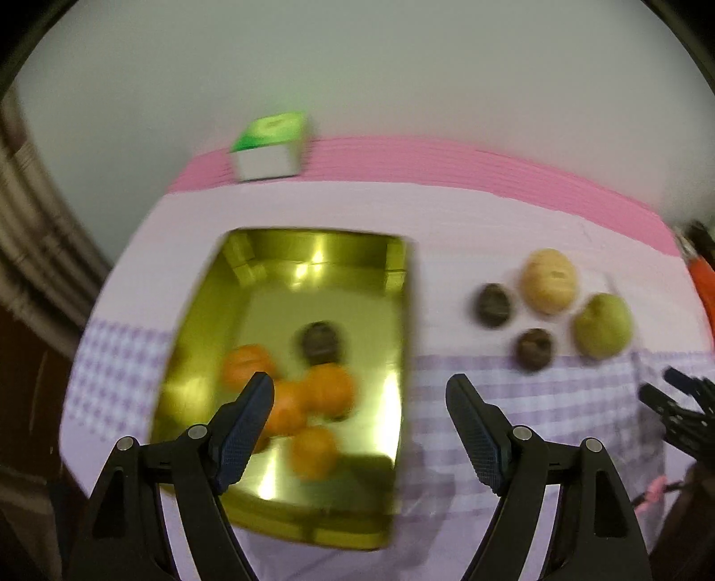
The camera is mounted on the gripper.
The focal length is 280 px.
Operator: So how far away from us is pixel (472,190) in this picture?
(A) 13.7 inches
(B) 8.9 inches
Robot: A
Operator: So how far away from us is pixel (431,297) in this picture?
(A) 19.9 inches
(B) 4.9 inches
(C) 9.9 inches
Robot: C
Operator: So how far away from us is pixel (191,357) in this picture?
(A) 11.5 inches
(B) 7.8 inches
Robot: B
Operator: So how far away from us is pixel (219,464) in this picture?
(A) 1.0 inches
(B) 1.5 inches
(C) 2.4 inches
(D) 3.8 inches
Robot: C
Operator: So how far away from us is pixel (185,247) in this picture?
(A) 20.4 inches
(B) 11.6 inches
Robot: B
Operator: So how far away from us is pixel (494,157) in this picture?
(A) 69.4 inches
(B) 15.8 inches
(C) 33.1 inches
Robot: B
